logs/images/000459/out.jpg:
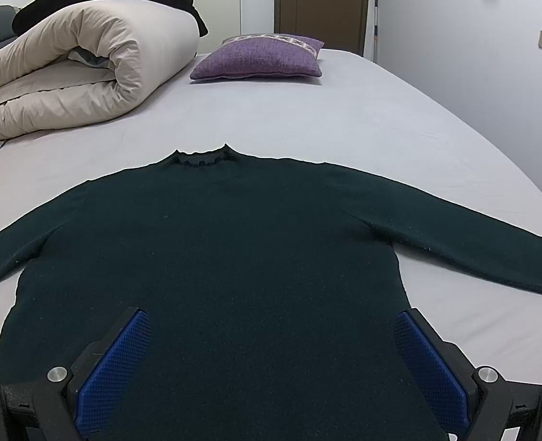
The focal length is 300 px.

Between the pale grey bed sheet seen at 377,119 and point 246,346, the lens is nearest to point 246,346.
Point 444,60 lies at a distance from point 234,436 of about 2161 mm.
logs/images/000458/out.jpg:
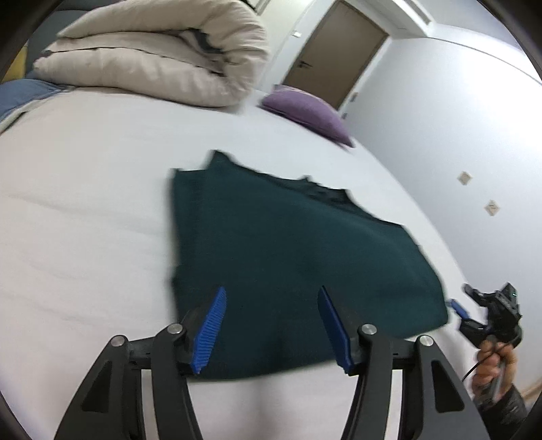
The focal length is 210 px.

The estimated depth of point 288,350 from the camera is 147 mm.
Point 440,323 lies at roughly 268 mm from the camera.
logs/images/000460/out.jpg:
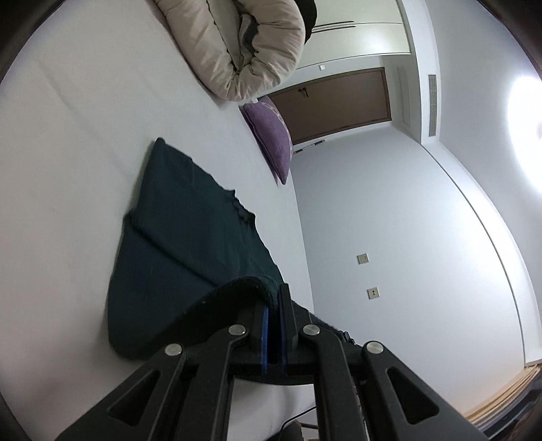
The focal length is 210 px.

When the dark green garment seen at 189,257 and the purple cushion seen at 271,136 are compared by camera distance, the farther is the purple cushion.
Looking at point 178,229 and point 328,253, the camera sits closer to point 178,229.
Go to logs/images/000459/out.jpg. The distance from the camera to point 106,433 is 175 mm.
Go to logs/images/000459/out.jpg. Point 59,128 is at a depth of 663 mm.
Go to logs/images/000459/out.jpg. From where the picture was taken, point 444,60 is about 1513 mm away.
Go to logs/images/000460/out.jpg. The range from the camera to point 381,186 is 2023 mm.
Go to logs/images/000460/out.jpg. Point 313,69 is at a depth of 1970 mm.
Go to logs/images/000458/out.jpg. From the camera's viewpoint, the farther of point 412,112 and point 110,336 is point 412,112.
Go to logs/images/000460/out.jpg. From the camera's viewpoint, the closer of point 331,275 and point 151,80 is point 151,80.
